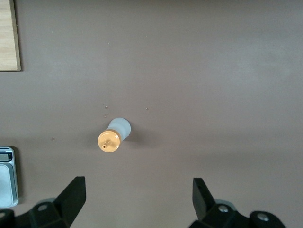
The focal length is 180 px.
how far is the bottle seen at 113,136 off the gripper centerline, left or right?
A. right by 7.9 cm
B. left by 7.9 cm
B
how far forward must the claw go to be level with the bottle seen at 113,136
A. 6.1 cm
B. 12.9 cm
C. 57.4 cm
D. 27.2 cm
D
